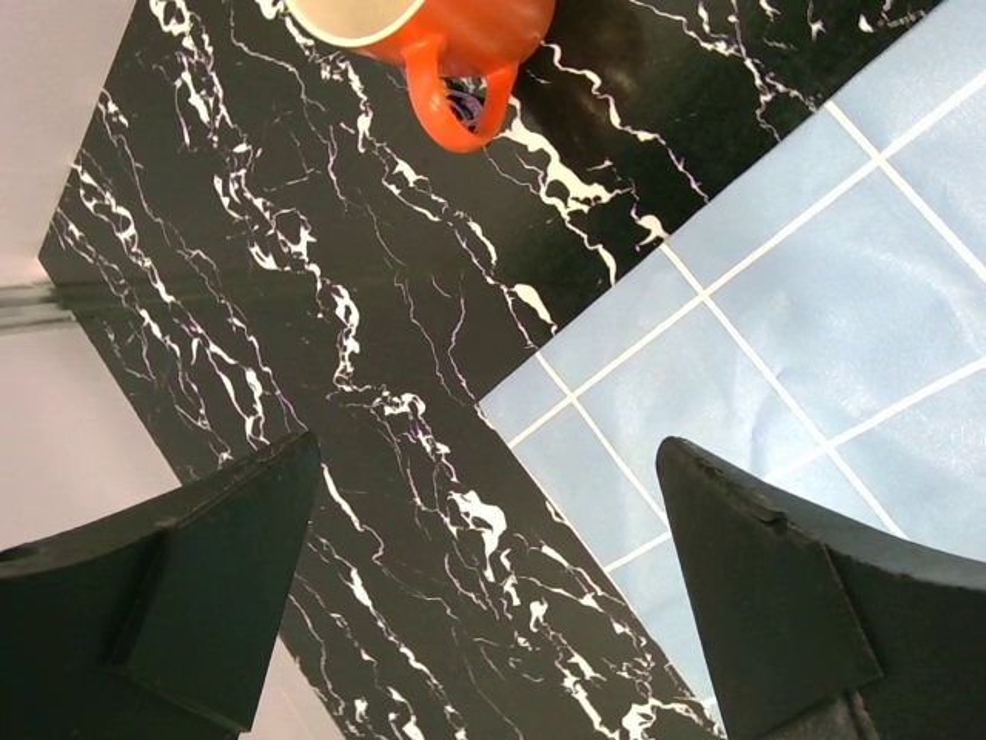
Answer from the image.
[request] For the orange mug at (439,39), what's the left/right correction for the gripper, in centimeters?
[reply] Maybe 1.9 centimeters left.
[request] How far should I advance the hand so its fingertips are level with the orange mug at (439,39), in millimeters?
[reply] 145 millimeters along the approach axis.
